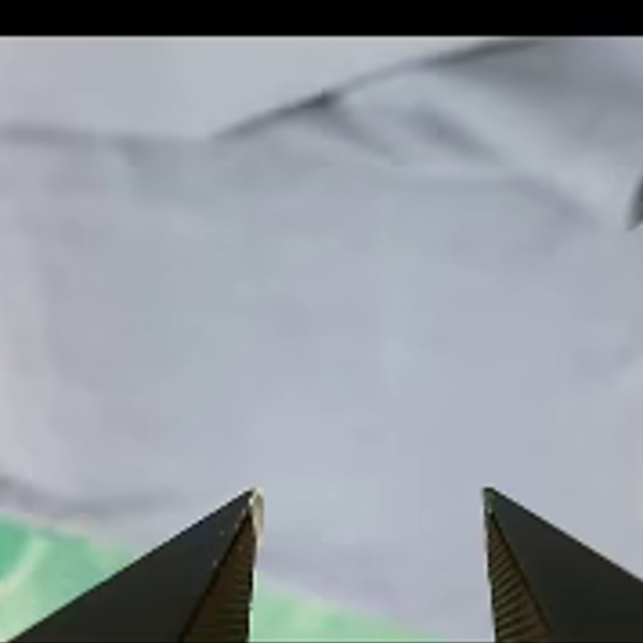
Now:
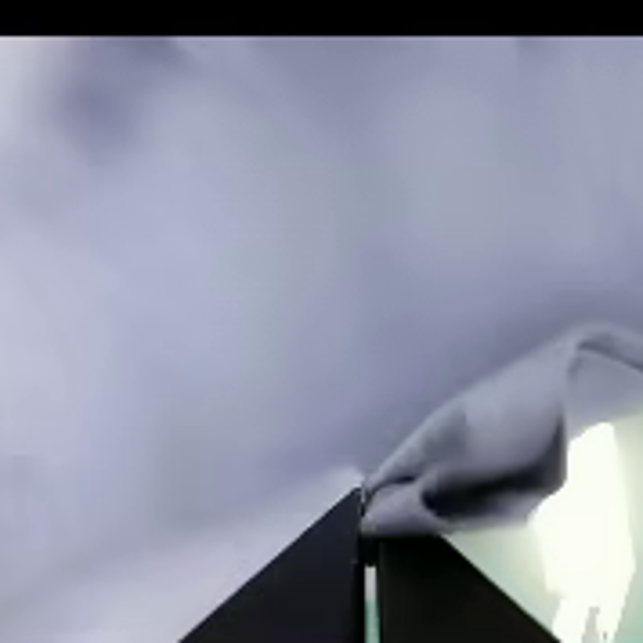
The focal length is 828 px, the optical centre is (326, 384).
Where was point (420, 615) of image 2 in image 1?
on the gripper
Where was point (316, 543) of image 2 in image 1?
on the gripper
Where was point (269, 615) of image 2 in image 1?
on the gripper
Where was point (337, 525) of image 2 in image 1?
on the gripper
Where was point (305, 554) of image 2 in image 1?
on the gripper
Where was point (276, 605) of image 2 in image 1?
on the gripper
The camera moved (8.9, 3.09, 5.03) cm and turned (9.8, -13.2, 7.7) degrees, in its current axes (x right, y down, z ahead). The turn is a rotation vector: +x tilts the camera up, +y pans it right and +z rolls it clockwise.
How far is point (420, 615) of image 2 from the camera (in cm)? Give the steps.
In image 1: it moves with the camera, so can't triangulate
Depth by eye ≈ 11.1 cm
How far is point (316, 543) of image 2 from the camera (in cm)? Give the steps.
In image 1: it moves with the camera, so can't triangulate
Depth by eye ≈ 13.7 cm
